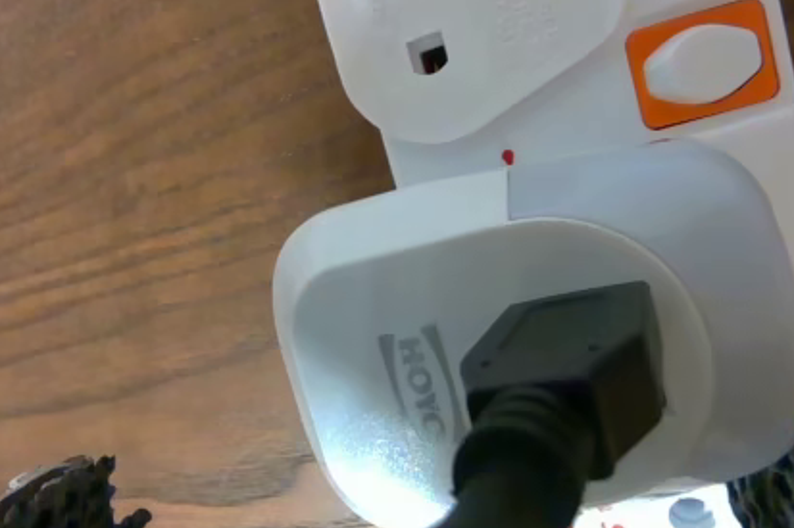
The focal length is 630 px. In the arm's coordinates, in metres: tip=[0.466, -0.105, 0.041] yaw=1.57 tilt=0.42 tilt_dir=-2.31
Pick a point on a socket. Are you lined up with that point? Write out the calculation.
Socket: at (560, 35)
Going straight down, the gripper lands at: (396, 490)
Error right in the picture: about 0.020 m
Error up in the picture: about 0.069 m
Picture right, in the arm's axes = (cos(yaw), sin(yaw)) = (cos(1.57), sin(1.57)) = (0.001, 1.000)
Picture up, in the arm's axes = (-sin(yaw), cos(yaw)) = (-1.000, 0.001)
Move = error right * picture right + error up * picture up = 0.020 * (0.001, 1.000) + 0.069 * (-1.000, 0.001) = (-0.069, 0.020) m
Goal = tip + move = (0.466, -0.105) + (-0.069, 0.020) = (0.397, -0.085) m
Length of the move = sqrt((-0.069)^2 + 0.020^2) = 0.072 m
Lined up (within 0.02 m)? 0.072 >= 0.02, so no
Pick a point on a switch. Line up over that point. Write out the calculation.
Switch: at (702, 62)
Going straight down, the gripper lands at: (396, 490)
Error right in the picture: about 0.041 m
Error up in the picture: about 0.065 m
Picture right, in the arm's axes = (cos(yaw), sin(yaw)) = (cos(1.57), sin(1.57)) = (0.001, 1.000)
Picture up, in the arm's axes = (-sin(yaw), cos(yaw)) = (-1.000, 0.001)
Move = error right * picture right + error up * picture up = 0.041 * (0.001, 1.000) + 0.065 * (-1.000, 0.001) = (-0.065, 0.041) m
Goal = tip + move = (0.466, -0.105) + (-0.065, 0.041) = (0.401, -0.064) m
Length of the move = sqrt((-0.065)^2 + 0.041^2) = 0.077 m
Already lined up (within 0.02 m)? 0.077 >= 0.02, so no
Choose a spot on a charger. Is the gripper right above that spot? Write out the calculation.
Charger: at (546, 381)
Going straight down, the gripper lands at: (396, 490)
Error right in the picture: about 0.025 m
Error up in the picture: about 0.034 m
Picture right, in the arm's axes = (cos(yaw), sin(yaw)) = (cos(1.57), sin(1.57)) = (0.001, 1.000)
Picture up, in the arm's axes = (-sin(yaw), cos(yaw)) = (-1.000, 0.001)
Move = error right * picture right + error up * picture up = 0.025 * (0.001, 1.000) + 0.034 * (-1.000, 0.001) = (-0.034, 0.025) m
Goal = tip + move = (0.466, -0.105) + (-0.034, 0.025) = (0.432, -0.080) m
Length of the move = sqrt((-0.034)^2 + 0.025^2) = 0.042 m
Lined up (within 0.02 m)? 0.042 >= 0.02, so no
